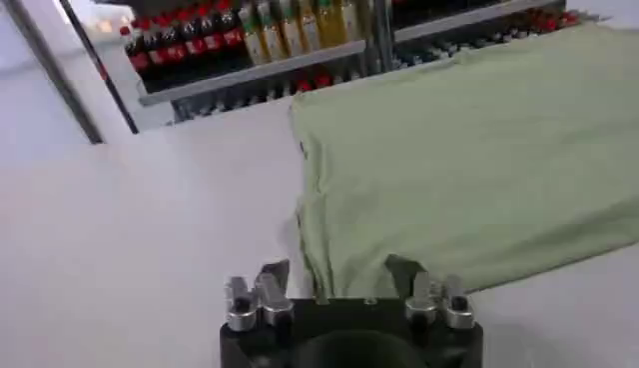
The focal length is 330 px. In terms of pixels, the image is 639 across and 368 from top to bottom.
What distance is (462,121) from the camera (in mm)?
397

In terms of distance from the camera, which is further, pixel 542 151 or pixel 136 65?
pixel 136 65

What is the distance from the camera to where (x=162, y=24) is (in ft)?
3.897

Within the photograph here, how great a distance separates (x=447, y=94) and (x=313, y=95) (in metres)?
0.227

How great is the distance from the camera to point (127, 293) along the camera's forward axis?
276mm

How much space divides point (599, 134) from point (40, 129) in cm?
246.1

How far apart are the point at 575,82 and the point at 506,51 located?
7.02 inches

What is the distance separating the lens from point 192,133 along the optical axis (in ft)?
1.813

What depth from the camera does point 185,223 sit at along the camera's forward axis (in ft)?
1.131

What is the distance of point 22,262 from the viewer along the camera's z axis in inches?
13.83

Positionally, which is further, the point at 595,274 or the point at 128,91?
the point at 128,91

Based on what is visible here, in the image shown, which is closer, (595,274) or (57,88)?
(595,274)

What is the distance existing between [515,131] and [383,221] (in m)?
0.192

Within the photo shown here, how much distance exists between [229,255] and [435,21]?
1.247 m

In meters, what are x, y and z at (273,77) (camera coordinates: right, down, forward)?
(-0.212, -0.494, 1.471)

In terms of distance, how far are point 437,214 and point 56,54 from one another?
7.166 feet

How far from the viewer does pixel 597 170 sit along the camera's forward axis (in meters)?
0.272

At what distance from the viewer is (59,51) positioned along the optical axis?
1707 mm

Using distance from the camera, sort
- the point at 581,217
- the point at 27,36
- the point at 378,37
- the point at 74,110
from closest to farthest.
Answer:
the point at 581,217, the point at 378,37, the point at 27,36, the point at 74,110

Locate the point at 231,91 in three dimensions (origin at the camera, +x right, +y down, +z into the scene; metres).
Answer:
(-0.405, -0.439, 1.494)

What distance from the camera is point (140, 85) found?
50.08 inches

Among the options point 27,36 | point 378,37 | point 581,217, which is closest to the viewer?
point 581,217

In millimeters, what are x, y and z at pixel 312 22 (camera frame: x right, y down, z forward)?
(-31, -604, 1198)
